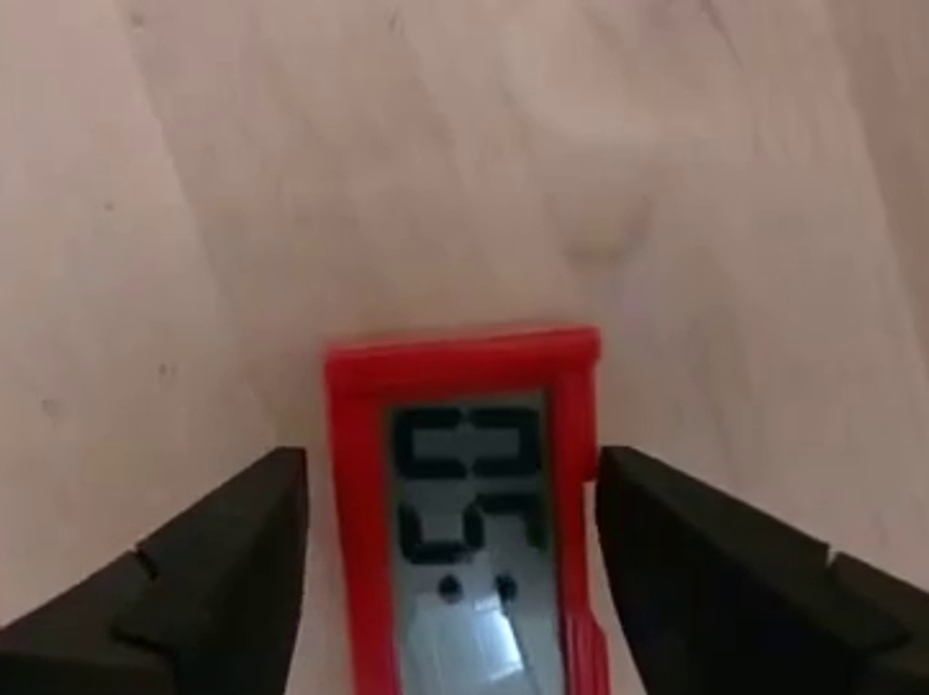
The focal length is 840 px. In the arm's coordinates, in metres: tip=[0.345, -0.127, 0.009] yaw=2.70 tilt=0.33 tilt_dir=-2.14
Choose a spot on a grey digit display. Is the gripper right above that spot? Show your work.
Grey digit display: pixel (473, 498)
Where the gripper would land: (452, 476)
Gap right in the picture ≈ 0.003 m
Gap up in the picture ≈ -0.003 m
Picture right, in the arm's axes = (cos(yaw), sin(yaw)) = (cos(2.70), sin(2.70)) = (-0.904, 0.427)
Picture up, in the arm's axes = (-sin(yaw), cos(yaw)) = (-0.427, -0.904)
Move = gap right × picture right + gap up × picture up = 0.003 × (-0.904, 0.427) + (-0.003) × (-0.427, -0.904) = (-0.001, 0.004) m
Goal = tip + move = (0.345, -0.127) + (-0.001, 0.004) = (0.344, -0.123) m
Length of the move = √((-0.001)² + 0.004²) = 0.004 m
Lined up (within 0.02 m)? 0.004 < 0.02, so yes
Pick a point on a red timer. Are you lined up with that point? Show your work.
Red timer: pixel (460, 411)
Where the gripper would land: (452, 476)
Gap right in the picture ≈ 0.001 m
Gap up in the picture ≈ 0.008 m
Picture right, in the arm's axes = (cos(yaw), sin(yaw)) = (cos(2.70), sin(2.70)) = (-0.904, 0.427)
Picture up, in the arm's axes = (-sin(yaw), cos(yaw)) = (-0.427, -0.904)
Move = gap right × picture right + gap up × picture up = 0.001 × (-0.904, 0.427) + 0.008 × (-0.427, -0.904) = (-0.004, -0.007) m
Goal = tip + move = (0.345, -0.127) + (-0.004, -0.007) = (0.341, -0.134) m
Length of the move = √((-0.004)² + (-0.007)²) = 0.008 m
Lined up (within 0.02 m)? 0.008 < 0.02, so yes
